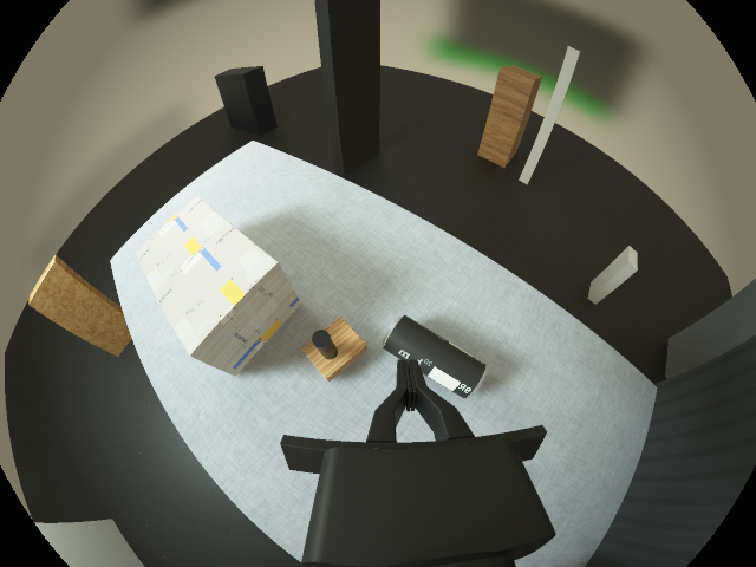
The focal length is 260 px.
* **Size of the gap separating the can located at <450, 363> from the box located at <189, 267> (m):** 0.140
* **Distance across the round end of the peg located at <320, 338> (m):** 0.021
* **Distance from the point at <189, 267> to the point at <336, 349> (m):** 0.230
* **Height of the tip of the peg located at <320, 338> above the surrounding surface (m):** 0.058
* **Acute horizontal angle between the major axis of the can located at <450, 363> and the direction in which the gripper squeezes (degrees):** 34
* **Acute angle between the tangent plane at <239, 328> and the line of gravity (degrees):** 0
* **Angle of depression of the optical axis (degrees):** 60
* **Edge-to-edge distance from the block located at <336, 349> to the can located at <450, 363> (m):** 0.019
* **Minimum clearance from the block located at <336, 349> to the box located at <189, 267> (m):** 0.059
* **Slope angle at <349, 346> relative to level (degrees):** 0
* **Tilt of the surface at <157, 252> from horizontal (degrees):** 0
